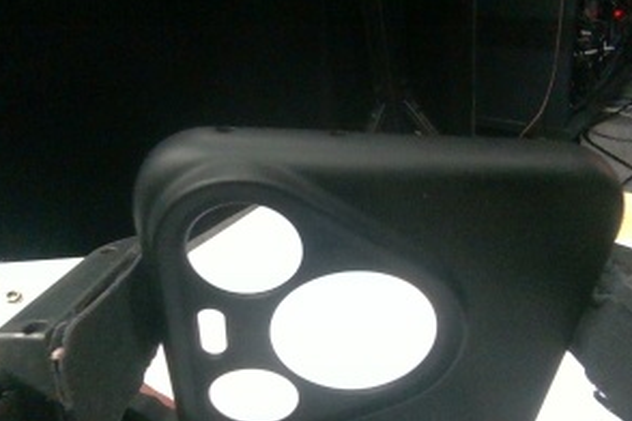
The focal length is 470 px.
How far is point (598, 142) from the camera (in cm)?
159.7
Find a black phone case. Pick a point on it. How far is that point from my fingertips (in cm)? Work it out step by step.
Where the fingertips would meet: at (347, 268), depth ≈ 11.2 cm
Black phone case: at (478, 218), depth ≈ 7.4 cm
Ahead = object depth - fingertip depth = 7.4 - 11.2 = -3.8 cm
Right of the fingertips ≈ 1.8 cm
Down from the fingertips ≈ -1.1 cm
Total distance = sqrt(ahead^2 + right^2 + down^2) = sqrt((-3.8)^2 + 1.8^2 + (-1.1)^2) = 4.3 cm
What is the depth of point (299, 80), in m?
1.306
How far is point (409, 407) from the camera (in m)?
0.091
